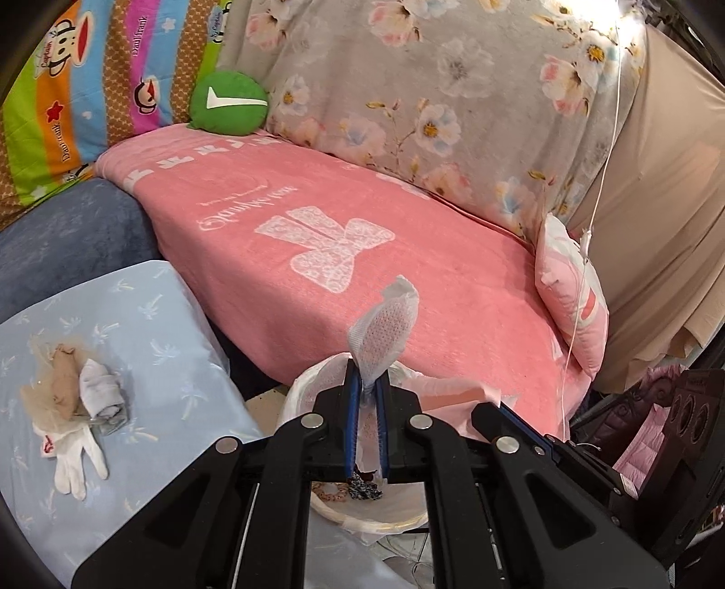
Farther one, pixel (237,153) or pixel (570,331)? Pixel (237,153).
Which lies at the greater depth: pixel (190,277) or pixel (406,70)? Pixel (406,70).
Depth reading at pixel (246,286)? Around 444 mm.
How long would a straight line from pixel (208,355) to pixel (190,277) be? Around 283 mm.
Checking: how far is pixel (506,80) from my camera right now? Around 565 mm.
